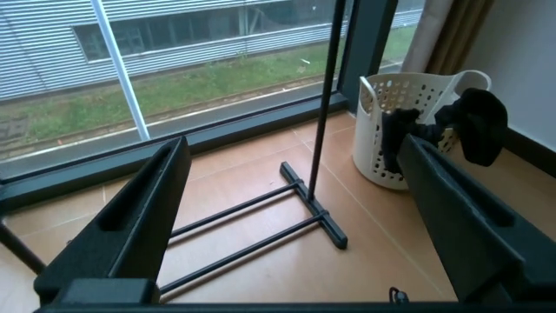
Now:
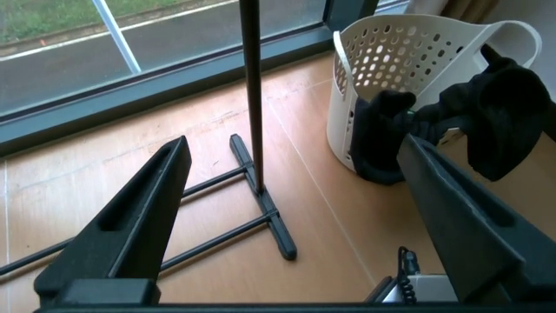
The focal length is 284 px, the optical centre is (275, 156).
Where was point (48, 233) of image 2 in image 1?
out of view
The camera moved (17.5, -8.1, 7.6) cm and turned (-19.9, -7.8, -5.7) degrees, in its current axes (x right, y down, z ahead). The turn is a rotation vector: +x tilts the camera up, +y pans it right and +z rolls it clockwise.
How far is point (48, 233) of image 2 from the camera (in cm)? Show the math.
Same point in image 1: out of view, so can't triangulate
Estimated depth ≈ 67.9 cm
